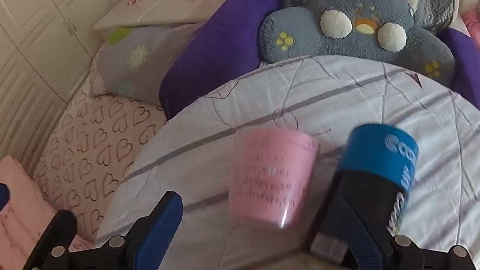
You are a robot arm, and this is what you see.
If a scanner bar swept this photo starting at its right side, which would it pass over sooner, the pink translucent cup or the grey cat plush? The grey cat plush.
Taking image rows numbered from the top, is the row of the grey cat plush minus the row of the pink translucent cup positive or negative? Negative.
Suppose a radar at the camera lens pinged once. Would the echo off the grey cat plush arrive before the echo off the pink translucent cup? No.
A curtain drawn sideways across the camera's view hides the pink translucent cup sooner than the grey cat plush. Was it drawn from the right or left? Left.
